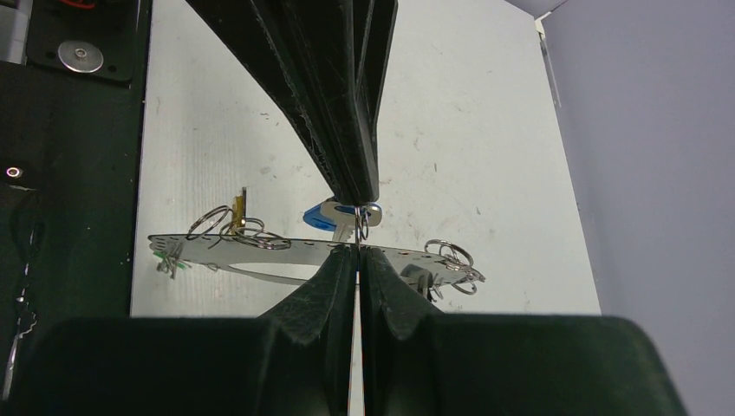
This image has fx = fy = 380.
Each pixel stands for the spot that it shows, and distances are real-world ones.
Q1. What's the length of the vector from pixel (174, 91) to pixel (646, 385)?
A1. 0.392m

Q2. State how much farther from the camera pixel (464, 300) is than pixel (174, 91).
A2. 0.132m

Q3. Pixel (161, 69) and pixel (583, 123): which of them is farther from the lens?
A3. pixel (583, 123)

